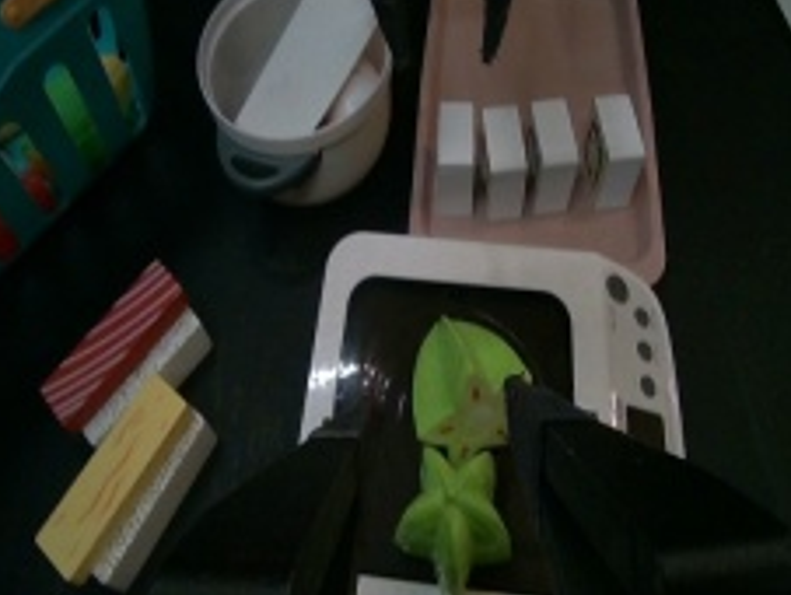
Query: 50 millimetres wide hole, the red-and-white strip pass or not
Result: Yep.
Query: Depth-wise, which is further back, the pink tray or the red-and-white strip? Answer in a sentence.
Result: The pink tray lies farther out.
